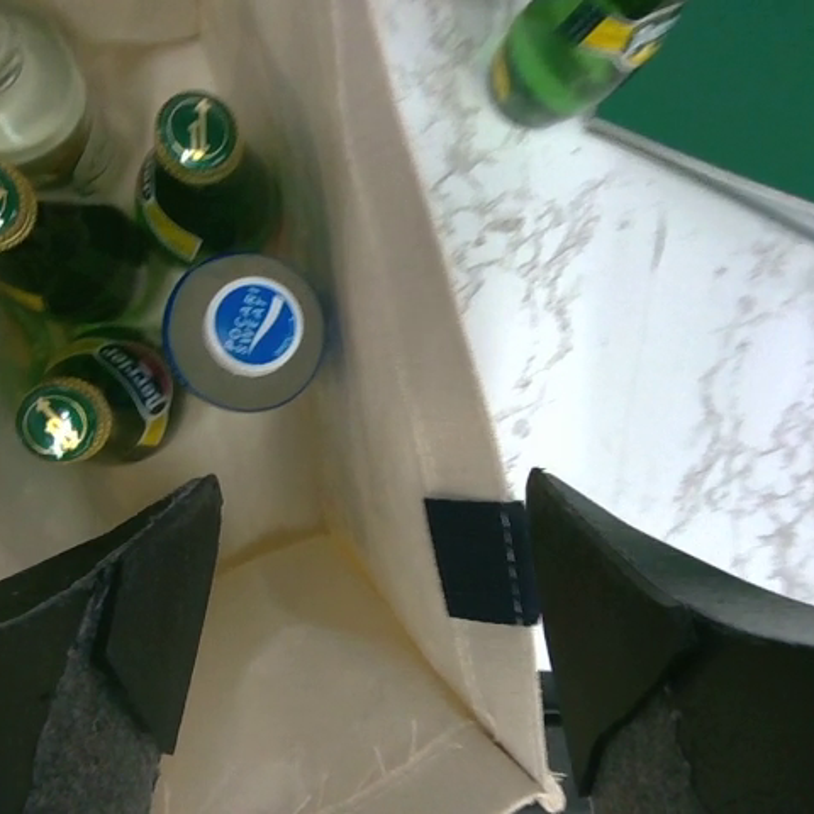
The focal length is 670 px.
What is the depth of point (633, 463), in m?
0.470
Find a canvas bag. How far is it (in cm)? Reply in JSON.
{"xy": [343, 696], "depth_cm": 23.7}
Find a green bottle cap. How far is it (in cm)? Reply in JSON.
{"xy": [200, 144], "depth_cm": 21.2}
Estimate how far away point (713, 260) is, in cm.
46.9
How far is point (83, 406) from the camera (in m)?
0.213
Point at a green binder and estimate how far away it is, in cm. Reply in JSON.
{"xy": [777, 100], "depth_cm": 42.9}
